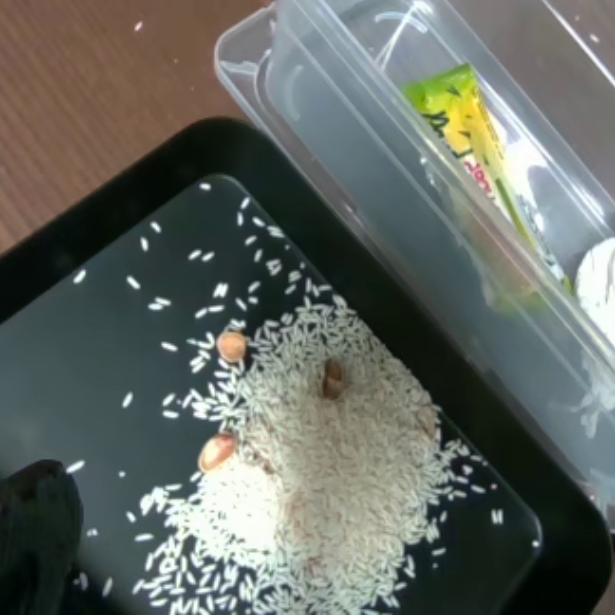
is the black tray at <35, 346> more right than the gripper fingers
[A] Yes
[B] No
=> B
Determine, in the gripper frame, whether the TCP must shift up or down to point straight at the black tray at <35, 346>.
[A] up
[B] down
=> B
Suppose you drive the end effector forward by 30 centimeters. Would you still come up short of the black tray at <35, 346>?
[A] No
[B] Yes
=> A
